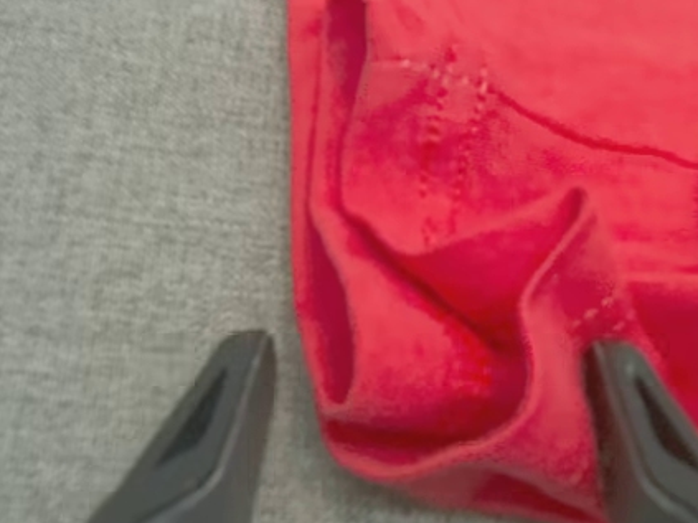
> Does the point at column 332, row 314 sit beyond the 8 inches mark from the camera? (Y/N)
N
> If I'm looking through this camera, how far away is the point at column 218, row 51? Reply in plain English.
The camera is 5 inches from the point at column 218, row 51.
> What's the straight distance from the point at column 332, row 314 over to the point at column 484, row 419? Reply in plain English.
They're about 1 inch apart.
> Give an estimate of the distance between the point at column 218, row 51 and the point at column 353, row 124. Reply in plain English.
About 1 inch.
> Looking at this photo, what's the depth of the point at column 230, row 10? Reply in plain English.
That's 5 inches.
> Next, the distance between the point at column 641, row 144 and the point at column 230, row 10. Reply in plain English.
Roughly 3 inches in a straight line.
